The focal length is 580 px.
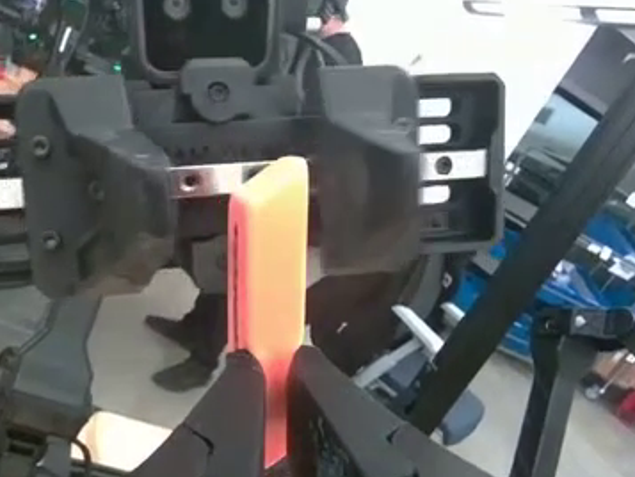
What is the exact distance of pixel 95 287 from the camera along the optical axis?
0.481ft

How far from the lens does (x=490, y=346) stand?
58.1 cm

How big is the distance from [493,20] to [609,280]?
2.81 metres

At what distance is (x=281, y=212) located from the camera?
0.333 feet

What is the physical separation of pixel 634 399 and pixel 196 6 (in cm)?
632.7

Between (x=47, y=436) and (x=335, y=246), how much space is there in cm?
45.6

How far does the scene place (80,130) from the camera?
143 millimetres

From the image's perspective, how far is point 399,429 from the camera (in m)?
0.07

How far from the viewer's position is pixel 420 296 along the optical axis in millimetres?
2384

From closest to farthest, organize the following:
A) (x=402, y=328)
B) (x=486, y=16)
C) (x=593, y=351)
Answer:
(x=593, y=351) → (x=402, y=328) → (x=486, y=16)

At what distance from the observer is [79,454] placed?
0.60m

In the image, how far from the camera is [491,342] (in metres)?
0.58

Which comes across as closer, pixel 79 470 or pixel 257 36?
pixel 257 36

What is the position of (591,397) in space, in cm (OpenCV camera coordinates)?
(245.6, 145.8, 558.8)

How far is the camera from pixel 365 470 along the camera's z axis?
6.3cm

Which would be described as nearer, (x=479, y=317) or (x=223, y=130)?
(x=223, y=130)

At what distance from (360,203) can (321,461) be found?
68mm

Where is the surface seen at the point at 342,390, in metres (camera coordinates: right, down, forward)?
(0.004, 0.023, 0.087)

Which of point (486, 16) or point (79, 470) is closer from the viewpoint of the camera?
point (79, 470)

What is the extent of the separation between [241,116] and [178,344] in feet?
8.37

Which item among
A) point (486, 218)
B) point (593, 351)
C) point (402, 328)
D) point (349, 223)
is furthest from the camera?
point (402, 328)

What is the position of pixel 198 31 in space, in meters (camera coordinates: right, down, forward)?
(-0.040, -0.069, 0.192)

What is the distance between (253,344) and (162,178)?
0.03 m
